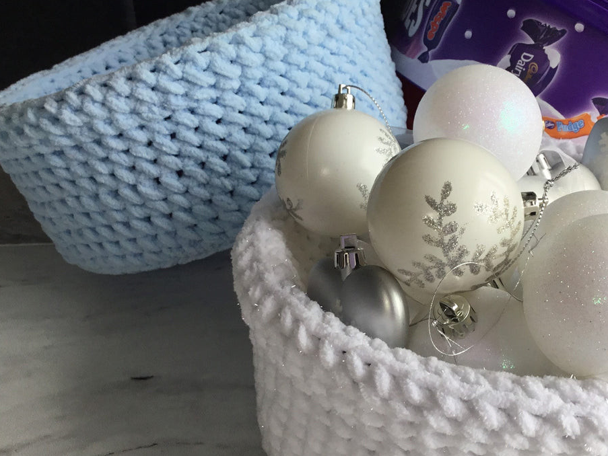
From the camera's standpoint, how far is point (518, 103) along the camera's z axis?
0.38 m

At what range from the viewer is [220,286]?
1.90 feet

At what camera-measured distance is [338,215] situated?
370mm

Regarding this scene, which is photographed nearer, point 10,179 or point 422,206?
point 422,206

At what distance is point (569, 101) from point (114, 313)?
0.38 metres

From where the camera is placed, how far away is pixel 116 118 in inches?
17.8

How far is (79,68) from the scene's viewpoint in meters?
0.64

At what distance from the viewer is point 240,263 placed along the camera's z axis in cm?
36

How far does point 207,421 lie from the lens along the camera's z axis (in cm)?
43

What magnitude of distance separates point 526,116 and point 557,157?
0.06 metres

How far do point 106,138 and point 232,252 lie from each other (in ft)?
0.44

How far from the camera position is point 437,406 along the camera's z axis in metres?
0.26

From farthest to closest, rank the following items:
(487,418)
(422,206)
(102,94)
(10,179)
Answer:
(10,179)
(102,94)
(422,206)
(487,418)

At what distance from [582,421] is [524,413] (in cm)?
2

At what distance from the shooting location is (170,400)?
45cm

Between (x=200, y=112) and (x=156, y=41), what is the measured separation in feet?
0.78

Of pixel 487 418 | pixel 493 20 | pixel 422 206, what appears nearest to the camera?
pixel 487 418

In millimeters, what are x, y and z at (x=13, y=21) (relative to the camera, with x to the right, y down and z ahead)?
(-274, -196, 720)

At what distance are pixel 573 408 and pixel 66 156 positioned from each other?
1.15 ft

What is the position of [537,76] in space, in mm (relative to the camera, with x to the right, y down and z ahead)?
(179, -116, 542)

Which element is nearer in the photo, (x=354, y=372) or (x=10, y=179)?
(x=354, y=372)

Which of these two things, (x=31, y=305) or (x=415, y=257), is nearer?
(x=415, y=257)

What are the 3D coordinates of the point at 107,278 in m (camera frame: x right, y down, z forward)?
(-0.16, 0.04, 0.59)
